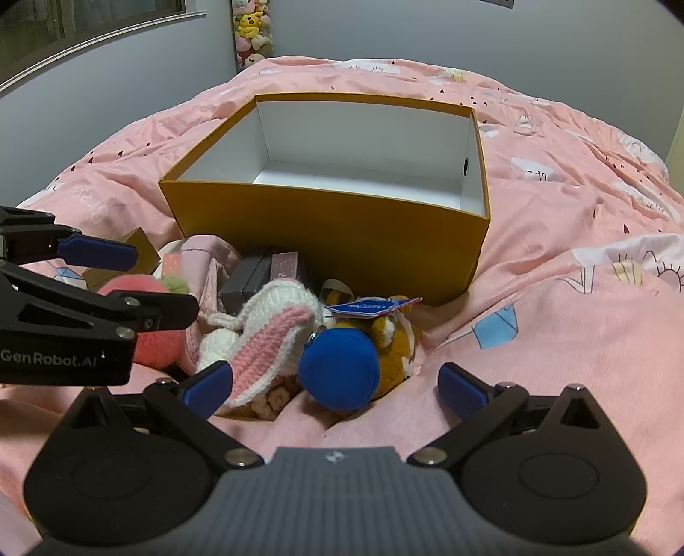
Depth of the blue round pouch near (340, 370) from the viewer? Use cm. Somewhere near 17.7 cm.
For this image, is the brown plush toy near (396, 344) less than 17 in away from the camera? Yep
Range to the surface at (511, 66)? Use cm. Depth: 125.3 cm.
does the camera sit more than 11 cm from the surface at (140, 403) Nope
